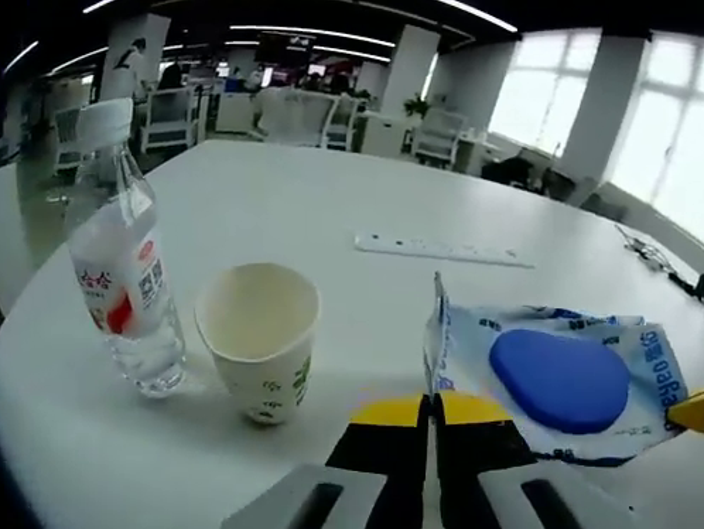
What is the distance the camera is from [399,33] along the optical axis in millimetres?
4301

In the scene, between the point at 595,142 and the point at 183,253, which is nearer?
the point at 183,253

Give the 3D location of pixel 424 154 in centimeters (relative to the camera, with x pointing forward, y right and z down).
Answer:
(297.4, 73.7, -117.3)

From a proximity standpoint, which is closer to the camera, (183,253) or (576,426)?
(576,426)

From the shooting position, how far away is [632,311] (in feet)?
1.117

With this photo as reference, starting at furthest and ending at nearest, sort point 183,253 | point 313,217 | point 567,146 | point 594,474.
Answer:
point 567,146 > point 313,217 > point 183,253 > point 594,474

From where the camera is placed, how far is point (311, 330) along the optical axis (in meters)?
0.138

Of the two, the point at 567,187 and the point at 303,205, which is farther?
the point at 567,187

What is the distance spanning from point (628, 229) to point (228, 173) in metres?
1.663

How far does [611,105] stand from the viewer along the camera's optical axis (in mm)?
1688

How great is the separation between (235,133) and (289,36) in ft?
7.506

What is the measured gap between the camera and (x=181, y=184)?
480mm

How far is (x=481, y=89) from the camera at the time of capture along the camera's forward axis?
3.966m

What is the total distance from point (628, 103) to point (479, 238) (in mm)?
2731

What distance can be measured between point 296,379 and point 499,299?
27.3 centimetres

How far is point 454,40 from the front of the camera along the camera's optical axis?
4.417m

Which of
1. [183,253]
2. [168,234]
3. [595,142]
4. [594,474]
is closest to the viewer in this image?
[594,474]

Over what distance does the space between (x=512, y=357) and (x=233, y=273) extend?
16.7 cm

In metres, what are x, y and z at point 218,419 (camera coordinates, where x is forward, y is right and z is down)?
(0.163, -0.093, 0.097)

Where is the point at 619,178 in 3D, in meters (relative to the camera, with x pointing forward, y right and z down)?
(1.762, 2.291, -0.793)

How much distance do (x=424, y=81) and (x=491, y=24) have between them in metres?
1.703

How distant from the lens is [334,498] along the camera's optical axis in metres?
0.056

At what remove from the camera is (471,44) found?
424.7 cm
